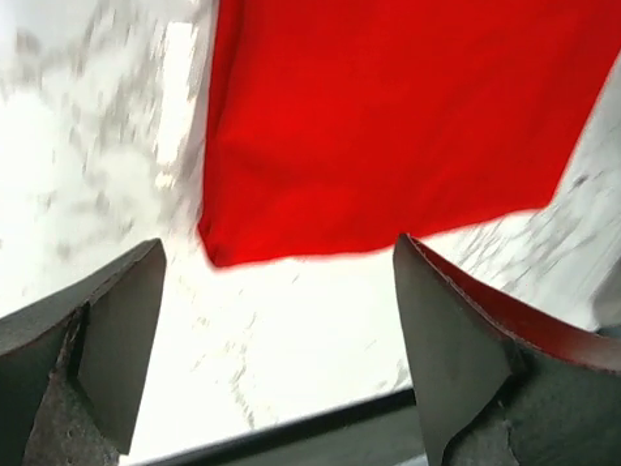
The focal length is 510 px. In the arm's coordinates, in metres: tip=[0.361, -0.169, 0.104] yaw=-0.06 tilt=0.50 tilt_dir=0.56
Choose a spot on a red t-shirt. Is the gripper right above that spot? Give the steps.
Red t-shirt: at (419, 64)
Where the gripper would land: (188, 112)
Offset right in the image ≈ 0.116 m
Offset up in the image ≈ 0.005 m
Image right, in the arm's axes = (cos(yaw), sin(yaw)) = (cos(-0.06), sin(-0.06)) = (0.998, -0.060)
Image up, in the arm's axes = (-sin(yaw), cos(yaw)) = (0.060, 0.998)
Move = offset right × image right + offset up × image up = 0.116 × (0.998, -0.060) + 0.005 × (0.060, 0.998) = (0.116, -0.002) m
Target = tip + move = (0.361, -0.169) + (0.116, -0.002) = (0.477, -0.171) m
Length of the move = √(0.116² + (-0.002)²) = 0.116 m
Lined up (within 0.02 m)? 0.116 ≥ 0.02, so no
